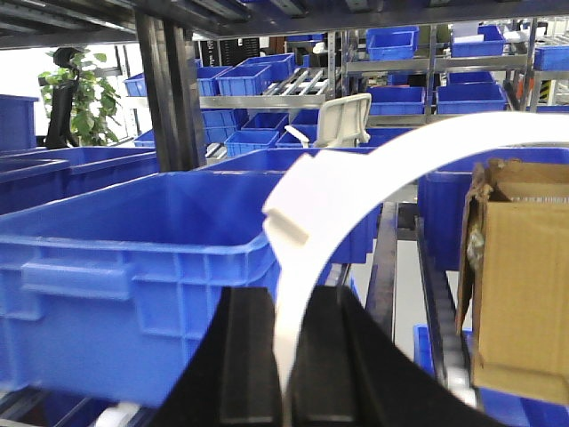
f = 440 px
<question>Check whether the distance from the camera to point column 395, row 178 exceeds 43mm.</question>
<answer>Yes.</answer>
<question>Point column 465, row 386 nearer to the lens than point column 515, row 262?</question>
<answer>No.</answer>
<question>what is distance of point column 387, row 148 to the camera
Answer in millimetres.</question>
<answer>~105mm.</answer>
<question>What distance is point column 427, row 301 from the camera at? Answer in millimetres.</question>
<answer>~618mm.</answer>
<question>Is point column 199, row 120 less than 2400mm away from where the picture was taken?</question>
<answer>Yes.</answer>
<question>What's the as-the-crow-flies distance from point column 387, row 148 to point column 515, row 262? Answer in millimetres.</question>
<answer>~342mm.</answer>
